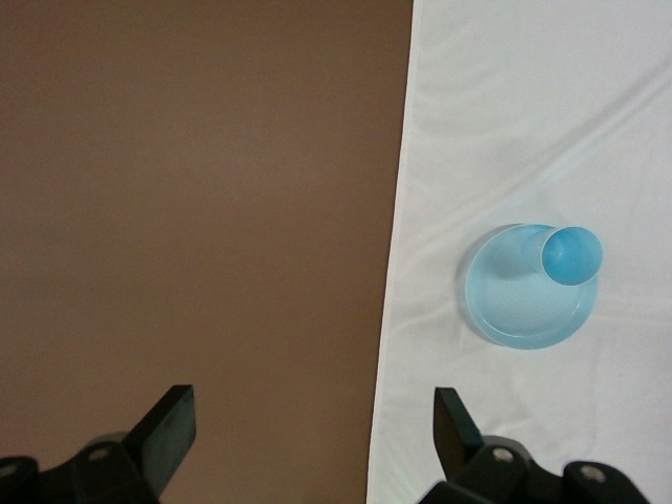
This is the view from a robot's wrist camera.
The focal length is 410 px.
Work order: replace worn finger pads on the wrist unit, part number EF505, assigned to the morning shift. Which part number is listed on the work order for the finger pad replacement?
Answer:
The part number listed is EF505.
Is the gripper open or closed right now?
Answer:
The gripper is open, with its two fingers spread wide apart.
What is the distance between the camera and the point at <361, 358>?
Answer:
approximately 62.1 centimetres
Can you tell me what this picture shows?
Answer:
A light blue cup sits on a matching plate on a white cloth beside a plain brown surface, with two black gripper fingers at the bottom edge.
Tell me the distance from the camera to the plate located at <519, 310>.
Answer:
approximately 59.1 centimetres
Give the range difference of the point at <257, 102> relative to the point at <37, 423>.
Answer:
approximately -9.3 centimetres
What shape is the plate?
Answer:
Round, like a circle
